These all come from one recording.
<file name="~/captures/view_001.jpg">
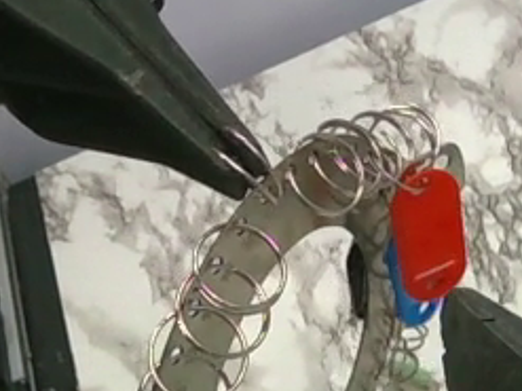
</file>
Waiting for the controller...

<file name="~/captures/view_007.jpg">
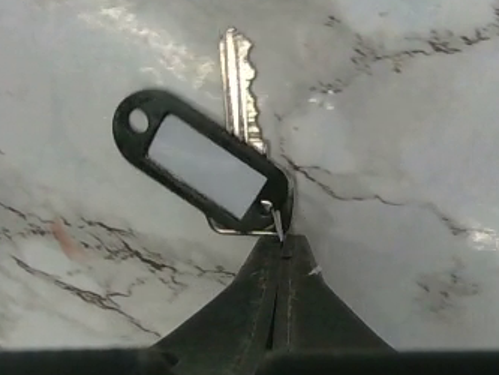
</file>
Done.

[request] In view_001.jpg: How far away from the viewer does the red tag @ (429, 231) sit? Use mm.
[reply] 203 mm
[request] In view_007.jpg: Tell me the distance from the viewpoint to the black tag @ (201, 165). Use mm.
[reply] 151 mm
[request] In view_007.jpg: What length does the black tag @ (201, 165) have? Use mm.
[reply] 53 mm
